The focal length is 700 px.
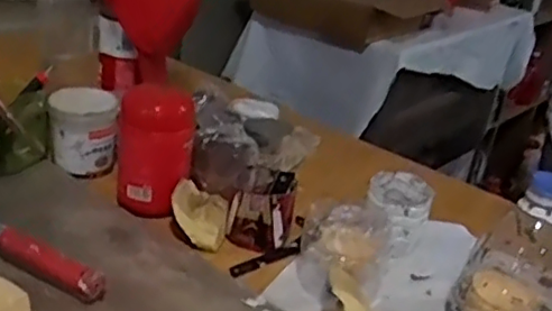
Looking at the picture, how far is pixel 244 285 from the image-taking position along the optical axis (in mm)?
676

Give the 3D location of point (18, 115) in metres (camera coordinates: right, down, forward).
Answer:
(-0.304, -0.048, 0.809)

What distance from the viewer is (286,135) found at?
0.897 m

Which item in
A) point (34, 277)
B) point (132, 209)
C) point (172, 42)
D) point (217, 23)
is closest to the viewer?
point (34, 277)

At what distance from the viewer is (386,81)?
56.02 inches

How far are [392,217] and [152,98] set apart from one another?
285 mm

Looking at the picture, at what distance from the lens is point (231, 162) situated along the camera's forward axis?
78.3 centimetres

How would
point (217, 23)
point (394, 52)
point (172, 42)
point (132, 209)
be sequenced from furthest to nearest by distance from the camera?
point (217, 23)
point (394, 52)
point (172, 42)
point (132, 209)

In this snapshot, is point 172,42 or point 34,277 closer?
point 34,277

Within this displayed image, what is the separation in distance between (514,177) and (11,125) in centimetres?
189.8

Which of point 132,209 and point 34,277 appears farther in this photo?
point 132,209

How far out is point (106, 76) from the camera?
3.065 feet

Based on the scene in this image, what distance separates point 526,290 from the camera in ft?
2.161

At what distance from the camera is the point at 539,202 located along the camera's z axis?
0.613 metres

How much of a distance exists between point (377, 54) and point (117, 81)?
0.616 metres

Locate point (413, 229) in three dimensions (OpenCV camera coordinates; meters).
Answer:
(0.149, 0.081, 0.763)

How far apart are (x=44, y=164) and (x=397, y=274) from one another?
438 millimetres

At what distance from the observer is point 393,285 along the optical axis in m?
0.719

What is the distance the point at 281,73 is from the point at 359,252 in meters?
0.970

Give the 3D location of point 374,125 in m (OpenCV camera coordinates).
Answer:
(0.217, -0.067, 1.559)

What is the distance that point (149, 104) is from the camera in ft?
2.419

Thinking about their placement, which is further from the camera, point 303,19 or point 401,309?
point 303,19

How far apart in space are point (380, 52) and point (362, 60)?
1.78 inches
